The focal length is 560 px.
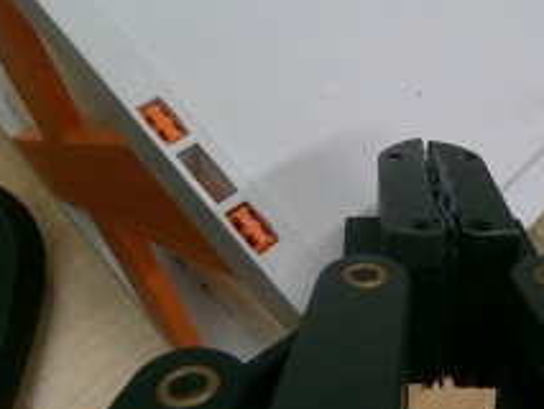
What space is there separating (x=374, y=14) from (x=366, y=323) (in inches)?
3.64

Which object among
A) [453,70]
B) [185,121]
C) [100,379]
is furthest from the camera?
[100,379]

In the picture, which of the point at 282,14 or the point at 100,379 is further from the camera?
the point at 100,379

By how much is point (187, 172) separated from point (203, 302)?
0.541 feet

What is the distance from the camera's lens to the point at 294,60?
0.403ft

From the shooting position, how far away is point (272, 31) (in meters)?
0.125

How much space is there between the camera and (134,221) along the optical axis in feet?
0.531

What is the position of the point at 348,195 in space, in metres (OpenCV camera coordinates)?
(0.016, -0.002, 0.112)

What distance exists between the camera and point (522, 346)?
0.217 feet

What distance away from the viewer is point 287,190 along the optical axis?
0.110m

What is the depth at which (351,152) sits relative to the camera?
0.116 meters

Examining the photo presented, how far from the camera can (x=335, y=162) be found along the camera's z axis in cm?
11.5

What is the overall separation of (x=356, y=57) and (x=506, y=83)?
4.0 cm

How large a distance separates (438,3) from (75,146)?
10.7cm

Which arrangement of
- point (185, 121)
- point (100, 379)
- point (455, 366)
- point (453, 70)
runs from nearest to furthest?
point (455, 366) → point (185, 121) → point (453, 70) → point (100, 379)

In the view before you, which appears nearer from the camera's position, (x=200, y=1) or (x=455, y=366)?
(x=455, y=366)

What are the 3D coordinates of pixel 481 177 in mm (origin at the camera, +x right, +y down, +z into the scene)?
(35, -4, 89)

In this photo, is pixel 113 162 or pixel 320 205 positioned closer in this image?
pixel 320 205

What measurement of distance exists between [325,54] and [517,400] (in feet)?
0.273

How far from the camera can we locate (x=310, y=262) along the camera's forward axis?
0.101 meters

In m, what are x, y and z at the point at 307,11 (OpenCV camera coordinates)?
(0.009, -0.045, 0.129)

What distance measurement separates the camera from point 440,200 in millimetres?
88

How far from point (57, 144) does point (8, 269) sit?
0.078 metres
